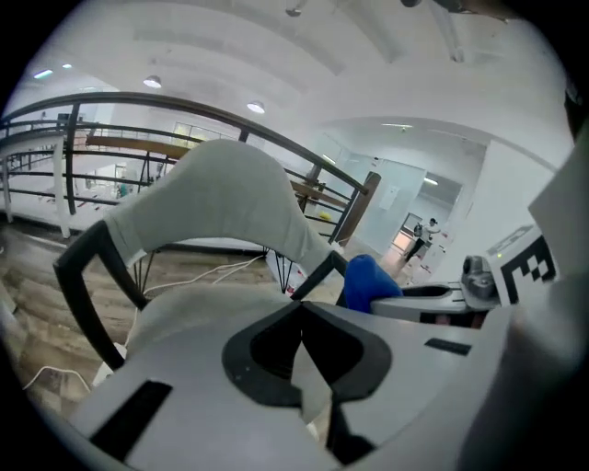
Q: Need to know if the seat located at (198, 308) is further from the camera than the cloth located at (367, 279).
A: yes
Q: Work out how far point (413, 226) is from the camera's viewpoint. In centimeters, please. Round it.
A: 389
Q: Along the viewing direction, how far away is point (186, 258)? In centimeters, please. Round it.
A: 83
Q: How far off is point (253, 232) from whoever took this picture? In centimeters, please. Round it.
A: 41
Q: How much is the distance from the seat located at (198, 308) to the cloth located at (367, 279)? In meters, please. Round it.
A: 0.34
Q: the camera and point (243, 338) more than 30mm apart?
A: yes
